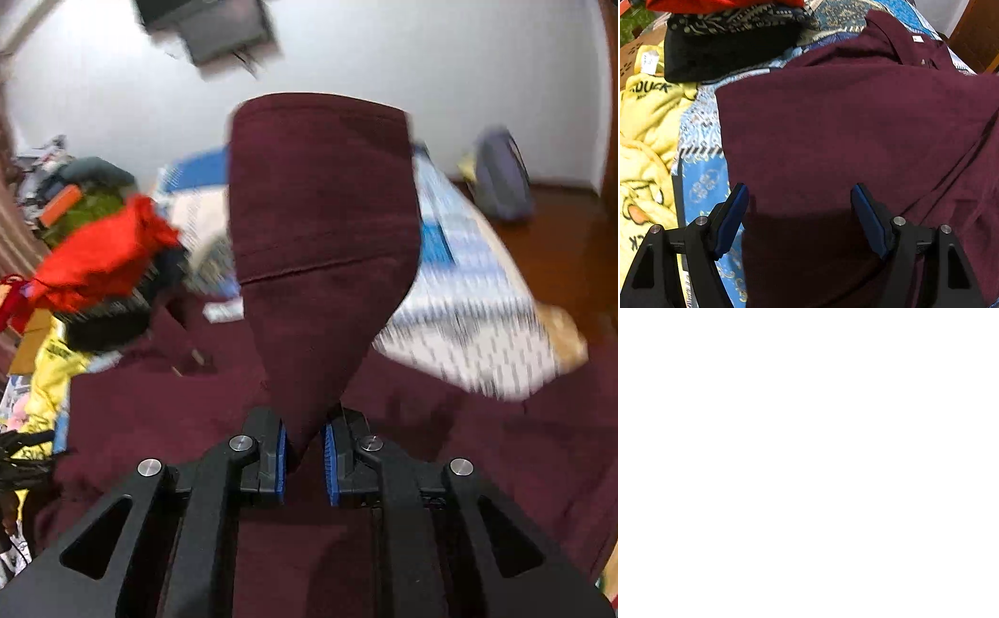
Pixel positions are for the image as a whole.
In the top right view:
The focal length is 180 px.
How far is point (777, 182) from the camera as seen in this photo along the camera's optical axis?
0.144 m

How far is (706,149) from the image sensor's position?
0.172 metres

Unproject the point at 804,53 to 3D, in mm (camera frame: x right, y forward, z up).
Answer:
(-5, 198, 129)

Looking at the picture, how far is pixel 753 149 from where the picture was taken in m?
0.154

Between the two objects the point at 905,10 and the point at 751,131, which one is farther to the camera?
the point at 905,10

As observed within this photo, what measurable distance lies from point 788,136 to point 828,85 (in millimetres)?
62

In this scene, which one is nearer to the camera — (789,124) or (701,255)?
(701,255)

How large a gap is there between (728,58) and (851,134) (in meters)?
0.223

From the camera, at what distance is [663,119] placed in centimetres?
18.5

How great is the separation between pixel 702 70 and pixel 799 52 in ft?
0.528

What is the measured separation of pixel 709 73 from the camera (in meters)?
0.227

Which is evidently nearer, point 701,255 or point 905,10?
point 701,255

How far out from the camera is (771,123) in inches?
6.09

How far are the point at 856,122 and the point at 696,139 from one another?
17.6cm

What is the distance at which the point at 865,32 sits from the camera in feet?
0.622

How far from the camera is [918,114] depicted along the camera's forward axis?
0.482ft

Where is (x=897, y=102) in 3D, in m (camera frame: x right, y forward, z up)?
(0.087, 0.151, 0.048)
